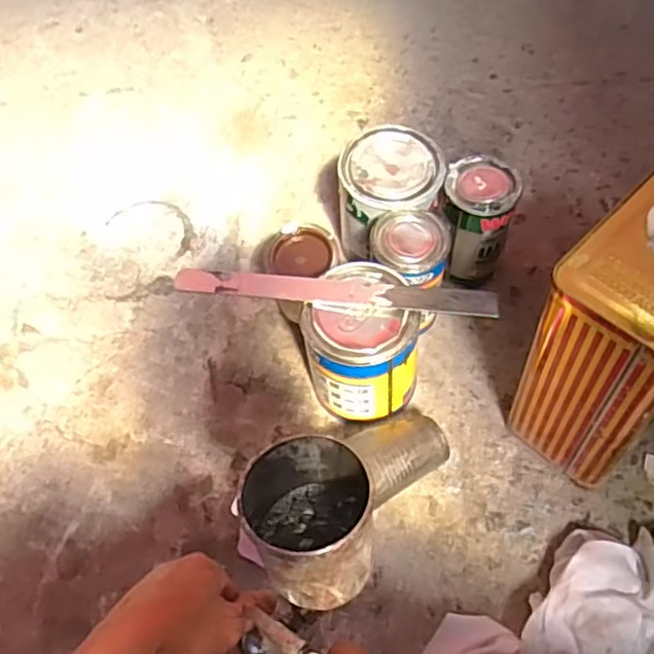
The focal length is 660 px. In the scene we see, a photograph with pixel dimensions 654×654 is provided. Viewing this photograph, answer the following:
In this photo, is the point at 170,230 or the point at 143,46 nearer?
the point at 170,230

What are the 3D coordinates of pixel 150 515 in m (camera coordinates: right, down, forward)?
(-0.171, 0.183, 0.644)

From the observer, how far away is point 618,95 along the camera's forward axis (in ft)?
2.758

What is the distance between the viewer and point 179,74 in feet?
3.034

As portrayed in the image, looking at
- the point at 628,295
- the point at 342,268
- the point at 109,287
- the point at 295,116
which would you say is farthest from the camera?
the point at 295,116

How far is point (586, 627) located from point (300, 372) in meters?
0.349

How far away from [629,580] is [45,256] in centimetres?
69.4

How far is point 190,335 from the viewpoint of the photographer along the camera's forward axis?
74.0cm

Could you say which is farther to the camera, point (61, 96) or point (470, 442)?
point (61, 96)

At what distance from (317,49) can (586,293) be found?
63.5cm

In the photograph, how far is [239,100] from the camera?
2.936ft

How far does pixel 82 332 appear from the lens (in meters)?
0.742

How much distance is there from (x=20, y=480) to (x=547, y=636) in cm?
50.7

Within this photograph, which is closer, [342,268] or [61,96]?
[342,268]

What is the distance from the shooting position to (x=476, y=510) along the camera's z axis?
2.018ft

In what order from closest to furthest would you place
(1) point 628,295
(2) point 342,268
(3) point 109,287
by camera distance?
(1) point 628,295 → (2) point 342,268 → (3) point 109,287

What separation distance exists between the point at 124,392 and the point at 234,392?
0.118m

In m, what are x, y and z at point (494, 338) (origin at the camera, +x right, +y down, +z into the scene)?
(0.177, 0.013, 0.704)

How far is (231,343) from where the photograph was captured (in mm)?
733

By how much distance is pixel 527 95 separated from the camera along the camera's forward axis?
857 millimetres

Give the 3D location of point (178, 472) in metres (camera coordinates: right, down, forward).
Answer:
(-0.148, 0.145, 0.663)

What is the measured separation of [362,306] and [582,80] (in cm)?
50.7

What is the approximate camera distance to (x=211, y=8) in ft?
3.237
